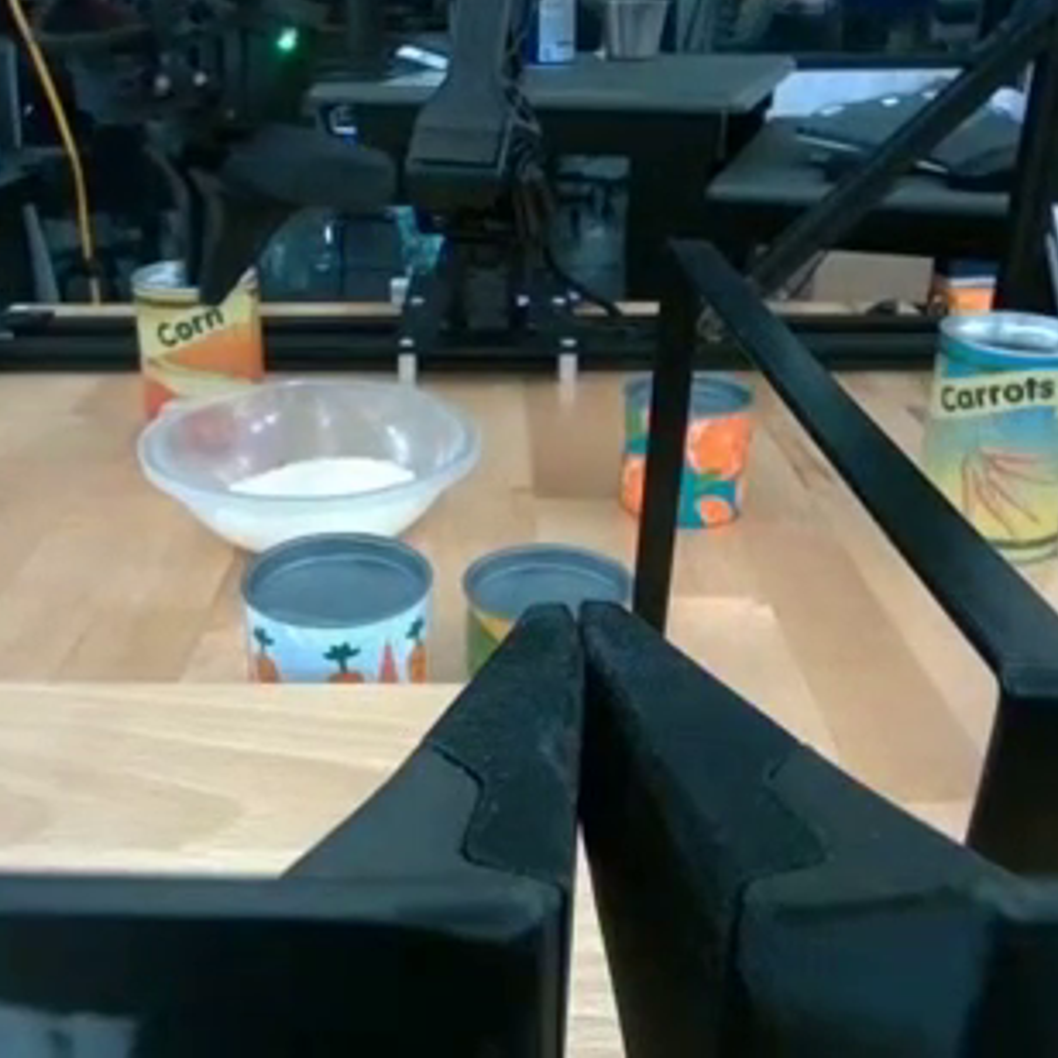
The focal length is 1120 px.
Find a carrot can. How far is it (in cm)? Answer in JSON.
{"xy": [197, 338], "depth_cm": 58.9}
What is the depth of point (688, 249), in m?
0.27
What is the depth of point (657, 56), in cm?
148.4
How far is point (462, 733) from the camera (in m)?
0.08
